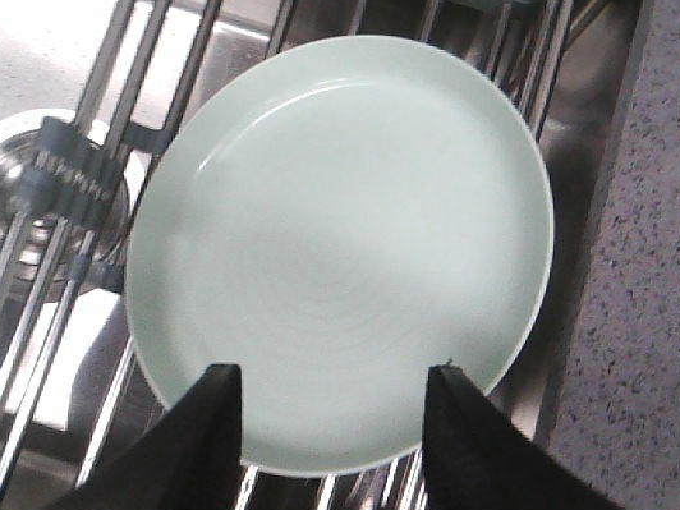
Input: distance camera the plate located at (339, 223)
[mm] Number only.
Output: 268
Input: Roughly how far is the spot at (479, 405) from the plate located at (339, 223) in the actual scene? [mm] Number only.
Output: 174
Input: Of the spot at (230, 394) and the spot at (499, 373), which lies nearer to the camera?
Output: spot at (230, 394)
